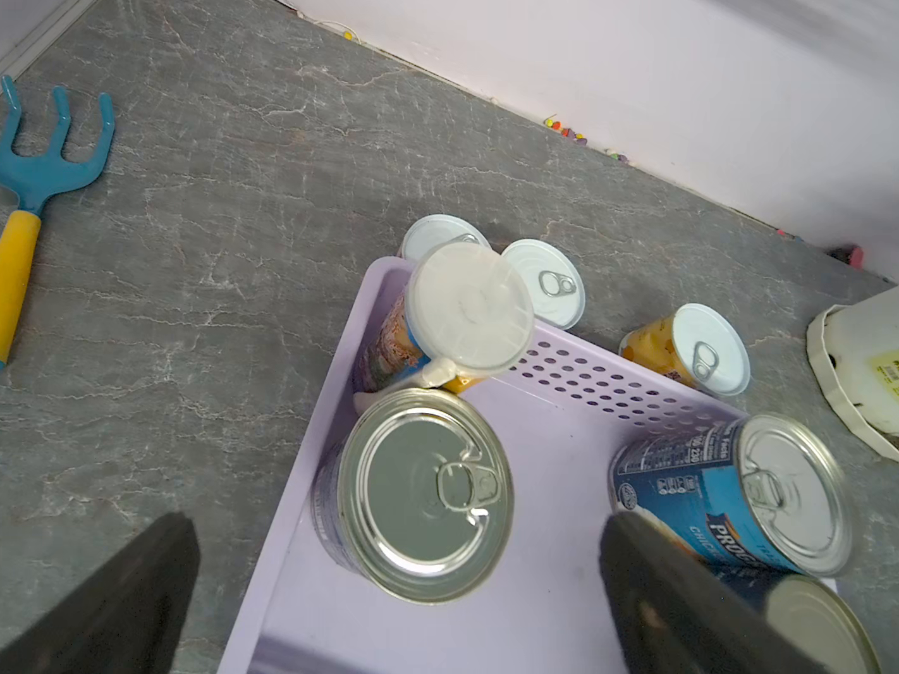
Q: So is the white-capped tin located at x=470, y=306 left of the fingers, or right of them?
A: right
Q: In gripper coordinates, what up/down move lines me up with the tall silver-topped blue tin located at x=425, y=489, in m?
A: 0.070 m down
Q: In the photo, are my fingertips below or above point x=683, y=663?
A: above
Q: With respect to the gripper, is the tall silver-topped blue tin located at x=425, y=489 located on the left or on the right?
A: right
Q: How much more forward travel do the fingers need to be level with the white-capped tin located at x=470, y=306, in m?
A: 0.118 m
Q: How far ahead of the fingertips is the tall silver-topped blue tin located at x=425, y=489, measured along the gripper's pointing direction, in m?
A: 0.070 m
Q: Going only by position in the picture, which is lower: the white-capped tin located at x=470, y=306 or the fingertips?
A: the fingertips
